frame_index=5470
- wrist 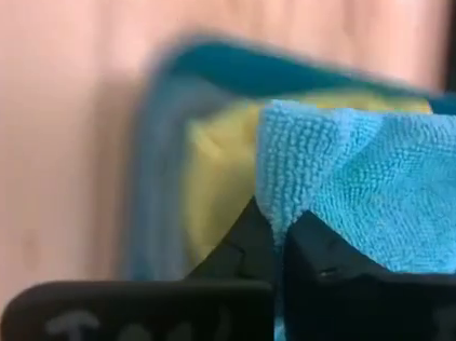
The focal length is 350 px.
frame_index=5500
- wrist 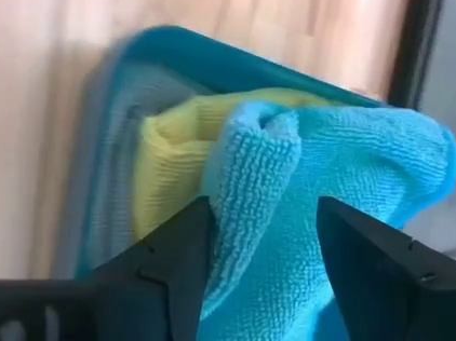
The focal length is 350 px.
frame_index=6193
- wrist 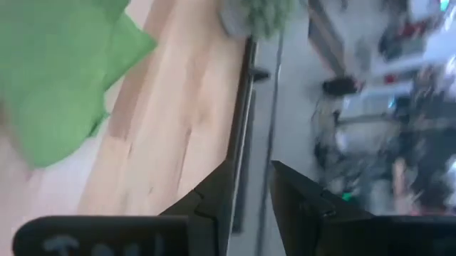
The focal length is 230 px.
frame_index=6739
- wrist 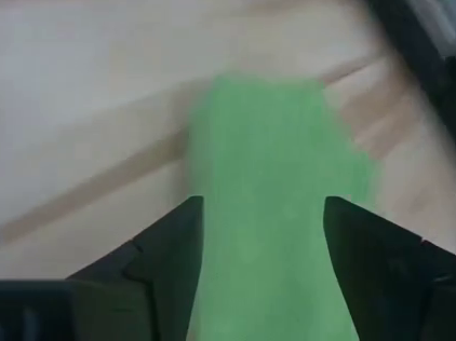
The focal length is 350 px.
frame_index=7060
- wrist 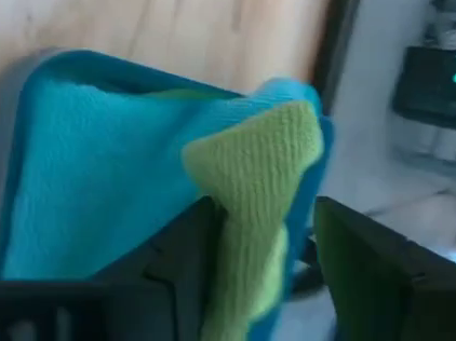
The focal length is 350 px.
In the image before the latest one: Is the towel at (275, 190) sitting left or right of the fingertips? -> right
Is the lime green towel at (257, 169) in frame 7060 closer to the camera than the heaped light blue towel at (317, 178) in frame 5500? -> Yep.
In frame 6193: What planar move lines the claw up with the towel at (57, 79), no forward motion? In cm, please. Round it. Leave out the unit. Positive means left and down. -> 21, -2
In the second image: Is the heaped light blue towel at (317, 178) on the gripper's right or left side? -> right
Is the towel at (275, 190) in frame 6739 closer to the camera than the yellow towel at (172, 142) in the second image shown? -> Nope.
